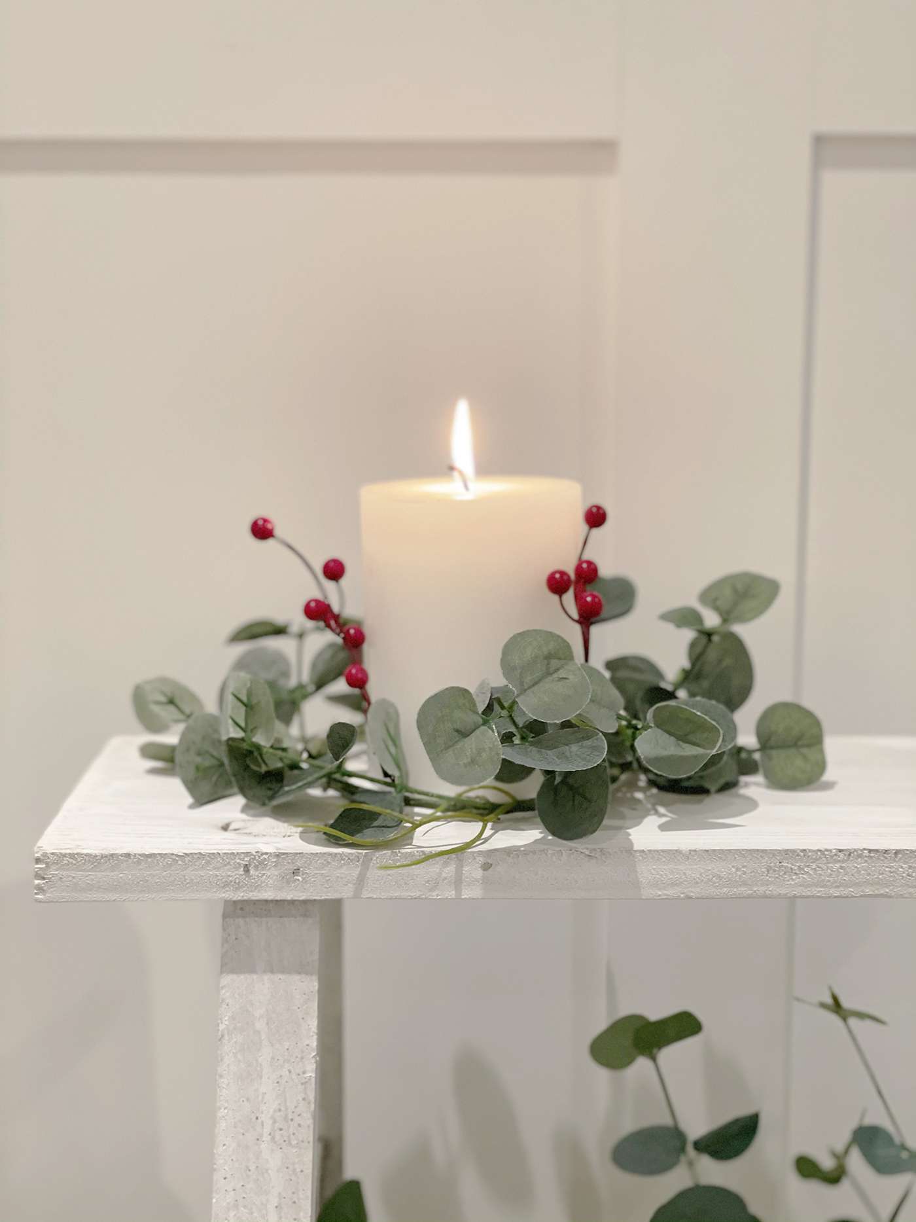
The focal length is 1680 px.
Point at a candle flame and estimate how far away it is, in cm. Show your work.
Pixel: (463, 448)
Opposite edges: (460, 398), (466, 494)
Apparent span = sqrt((466 - 460)^2 + (494 - 398)^2) = 96 px
True span ≈ 3.2 cm
Depth = focal length * true span / apparent span = 1680 * 3.2 / 96 = 56.0 cm
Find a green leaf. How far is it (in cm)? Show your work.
Pixel: (559, 751)
Opposite edges: (504, 754), (606, 747)
Apparent span = sqrt((606 - 504)^2 + (754 - 747)^2) = 102 px
True span ≈ 3.1 cm
Depth = focal length * true span / apparent span = 1680 * 3.1 / 102 = 51.1 cm
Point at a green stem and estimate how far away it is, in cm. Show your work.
Pixel: (676, 1122)
Opposite edges: (653, 1056), (696, 1183)
Apparent span = sqrt((696 - 653)^2 + (1183 - 1056)^2) = 134 px
True span ≈ 5.1 cm
Depth = focal length * true span / apparent span = 1680 * 5.1 / 134 = 63.9 cm
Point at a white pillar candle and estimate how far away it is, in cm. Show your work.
Pixel: (459, 583)
Opposite edges: (411, 779), (521, 478)
Apparent span = sqrt((521 - 411)^2 + (779 - 478)^2) = 320 px
True span ≈ 10.3 cm
Depth = focal length * true span / apparent span = 1680 * 10.3 / 320 = 54.1 cm
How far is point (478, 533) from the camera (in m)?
0.530
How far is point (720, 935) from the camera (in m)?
0.730
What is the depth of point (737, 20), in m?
0.672
